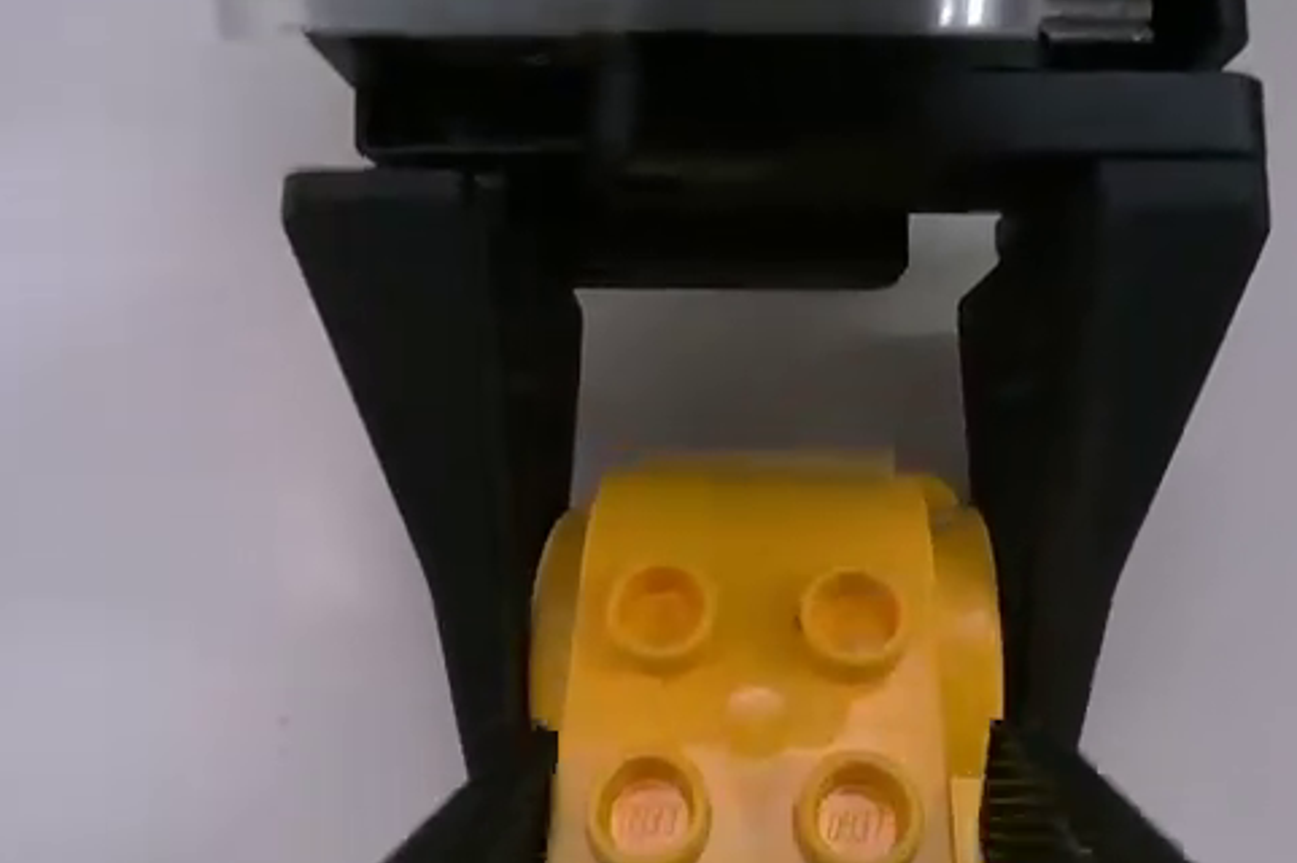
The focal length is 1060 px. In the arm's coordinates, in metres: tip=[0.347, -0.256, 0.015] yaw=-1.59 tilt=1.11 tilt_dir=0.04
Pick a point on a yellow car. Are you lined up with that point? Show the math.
Yellow car: at (753, 653)
Going straight down, the gripper lands at: (780, 777)
Error right in the picture ≈ 0.000 m
Error up in the picture ≈ 0.006 m
Picture right, in the arm's axes = (cos(yaw), sin(yaw)) = (cos(-1.59), sin(-1.59)) = (-0.019, -1.000)
Picture up, in the arm's axes = (-sin(yaw), cos(yaw)) = (1.000, -0.019)
Move = error right × picture right + error up × picture up = 0.000 × (-0.019, -1.000) + 0.006 × (1.000, -0.019) = (0.006, 0.000) m
Target = tip + move = (0.347, -0.256) + (0.006, 0.000) = (0.353, -0.256) m
Distance to move = √(0.006² + 0.000²) = 0.006 m
Lined up (within 0.02 m)? 0.006 < 0.02, so yes
